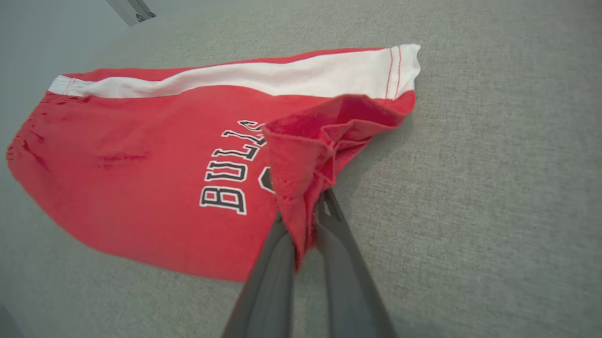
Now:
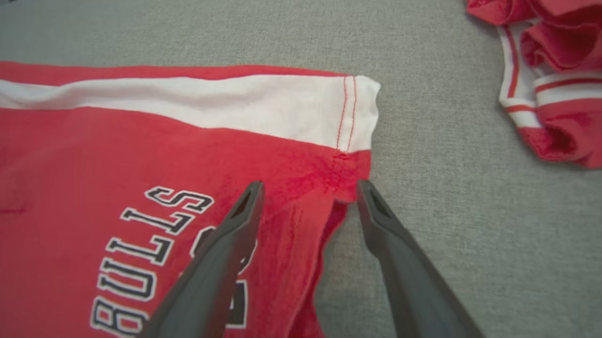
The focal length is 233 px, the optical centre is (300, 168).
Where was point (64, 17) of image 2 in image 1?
[187, 41]
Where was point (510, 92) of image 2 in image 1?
out of view
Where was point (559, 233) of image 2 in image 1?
out of view
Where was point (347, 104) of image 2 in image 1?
moved
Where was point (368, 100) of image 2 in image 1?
moved
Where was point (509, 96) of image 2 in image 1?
out of view
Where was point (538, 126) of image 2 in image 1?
out of view
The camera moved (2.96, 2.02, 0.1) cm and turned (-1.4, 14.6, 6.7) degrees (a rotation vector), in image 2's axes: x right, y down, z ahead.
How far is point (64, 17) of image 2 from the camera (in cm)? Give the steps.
Match in image 1: (187, 41)
Lens distortion: too large to triangulate
Depth ≈ 24.4 cm
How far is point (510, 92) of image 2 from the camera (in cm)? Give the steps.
Match in image 1: out of view, so can't triangulate
Depth ≈ 12.6 cm
